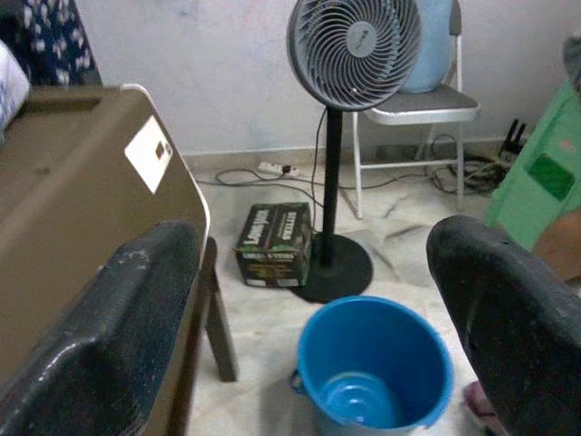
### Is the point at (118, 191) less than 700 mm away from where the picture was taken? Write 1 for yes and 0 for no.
1

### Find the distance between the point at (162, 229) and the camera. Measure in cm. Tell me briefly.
From the lens, the point at (162, 229) is about 8.6 cm away.

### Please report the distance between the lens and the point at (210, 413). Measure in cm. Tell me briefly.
The point at (210, 413) lies at roughly 80.6 cm from the camera.

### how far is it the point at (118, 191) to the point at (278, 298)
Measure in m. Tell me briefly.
As the crow flies, the point at (118, 191) to the point at (278, 298) is 0.772 m.

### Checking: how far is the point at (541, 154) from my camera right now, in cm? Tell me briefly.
The camera is separated from the point at (541, 154) by 103.6 cm.

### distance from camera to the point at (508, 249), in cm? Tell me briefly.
The point at (508, 249) lies at roughly 7.4 cm from the camera.

